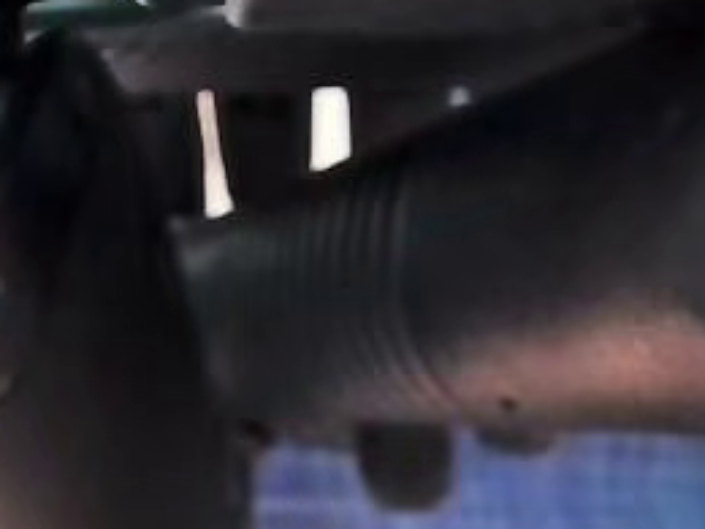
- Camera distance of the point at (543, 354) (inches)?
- Close to 2.6 inches.
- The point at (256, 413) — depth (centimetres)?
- Roughly 8.6 centimetres.
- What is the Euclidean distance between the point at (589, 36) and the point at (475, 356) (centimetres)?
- It's about 2.8 centimetres.
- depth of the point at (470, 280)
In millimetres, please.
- It's about 68 millimetres away.
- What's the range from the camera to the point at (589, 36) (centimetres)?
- 7.1 centimetres.
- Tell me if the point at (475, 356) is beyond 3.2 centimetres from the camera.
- Yes.
